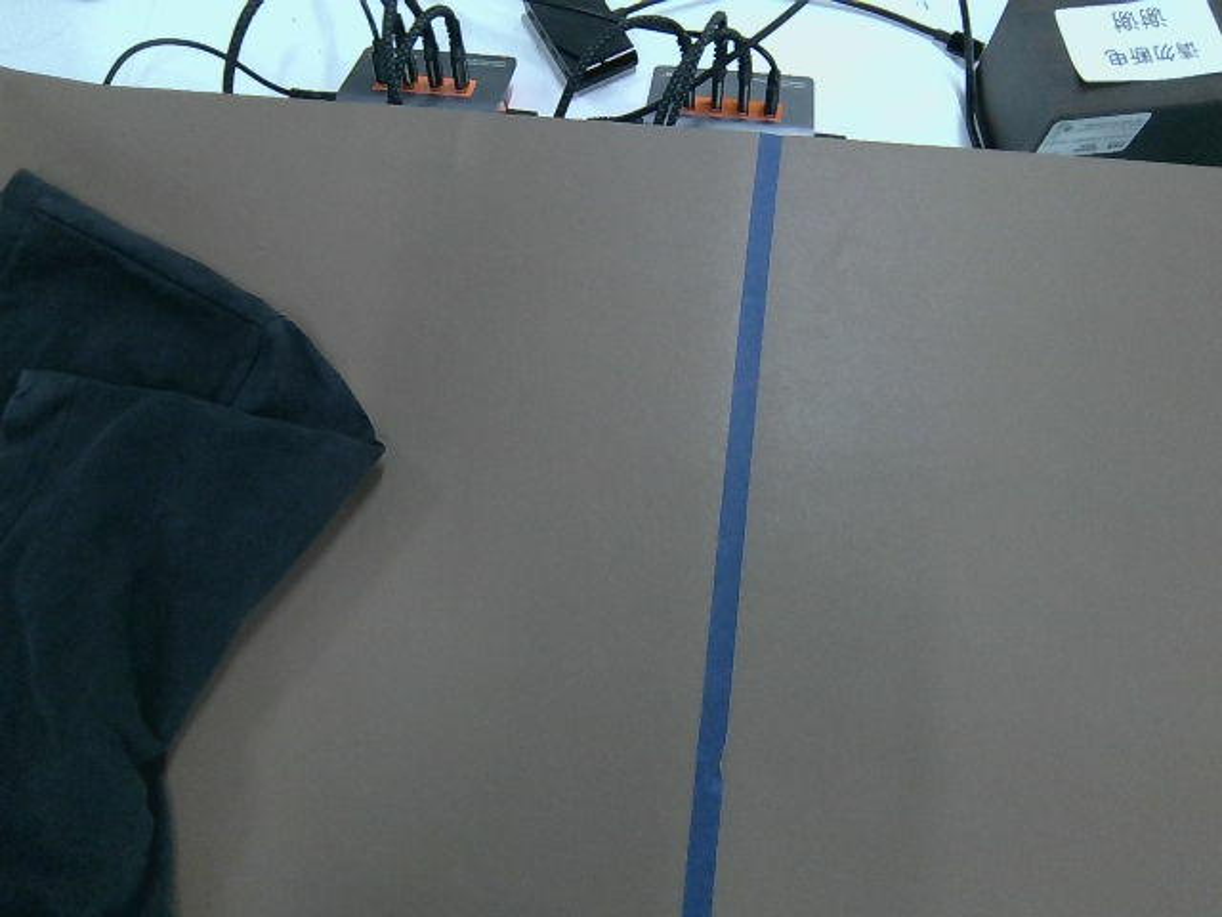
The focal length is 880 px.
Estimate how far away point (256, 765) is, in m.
0.32
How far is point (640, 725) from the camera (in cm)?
31.6
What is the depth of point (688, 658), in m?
0.32
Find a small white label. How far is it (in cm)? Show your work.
Position in the image: (1083, 134)
Endpoints: (1044, 141), (1139, 131)
Size in pixels = sqrt((1139 - 1044)^2 + (141 - 131)^2) = 96 px
Real size ≈ 4.9 cm
Distance from the camera = focal length * real size / size in pixels = 880 * 4.9 / 96 = 44.9 cm
